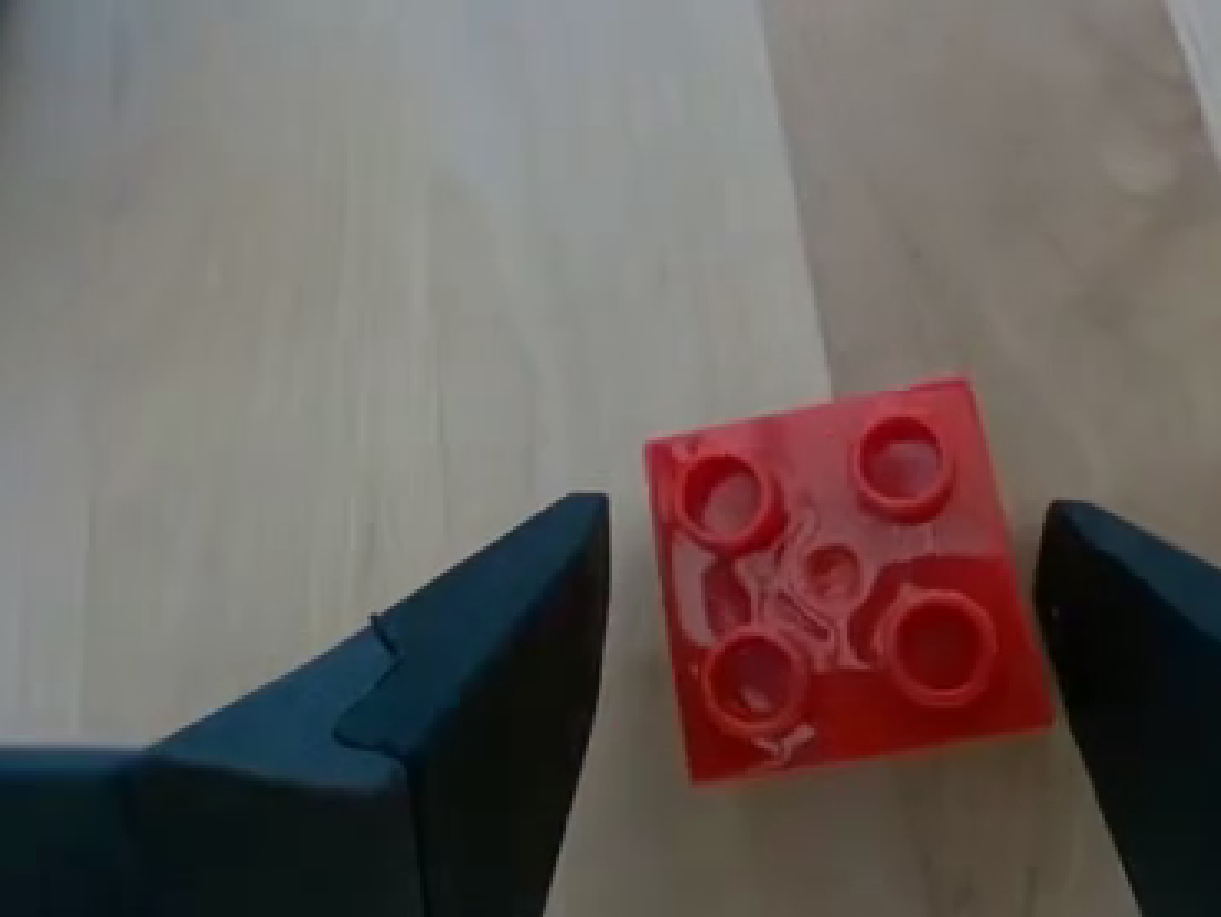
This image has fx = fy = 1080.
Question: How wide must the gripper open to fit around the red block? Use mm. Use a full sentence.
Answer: Width-wise, the red block comes in at 31 millimeters.

